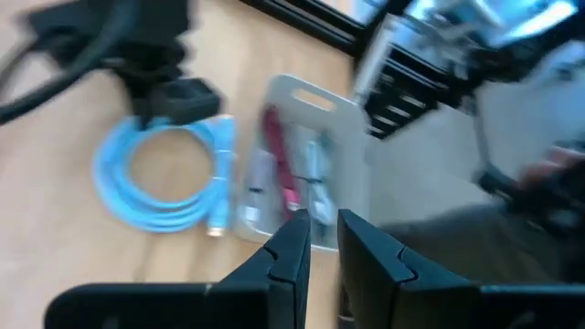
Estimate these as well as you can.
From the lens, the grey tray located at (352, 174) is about 0.368 m away.
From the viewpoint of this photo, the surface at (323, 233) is 0.373 m away.
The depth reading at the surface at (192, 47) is 0.409 m.
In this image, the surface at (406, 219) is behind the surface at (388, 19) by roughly 1.039 m.
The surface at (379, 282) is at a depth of 0.067 m.
